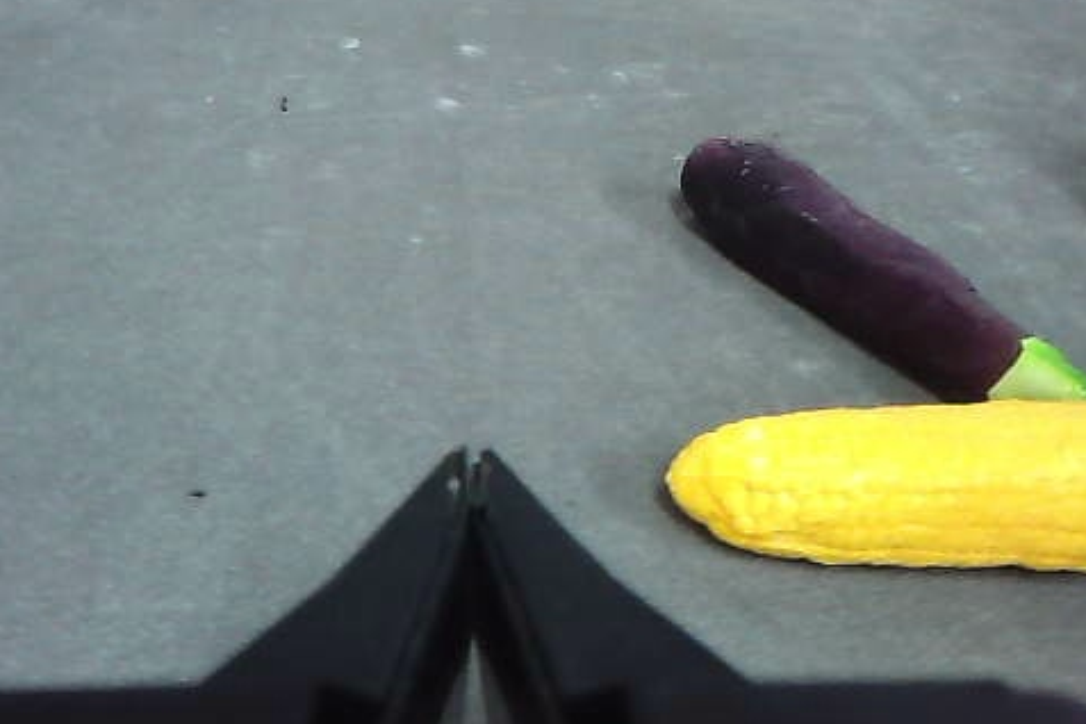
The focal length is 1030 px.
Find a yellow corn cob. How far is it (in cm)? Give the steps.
Position in the image: (1052, 486)
Edge pixels: (922, 566), (926, 406)
Size in pixels = √((926 − 922)² + (566 − 406)²) = 160 px
Actual size ≈ 4.1 cm
Distance = focal length × actual size / size in pixels = 1030 × 4.1 / 160 = 26.4 cm
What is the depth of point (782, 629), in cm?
25.7
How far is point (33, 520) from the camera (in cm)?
26.4
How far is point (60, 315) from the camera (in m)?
0.33
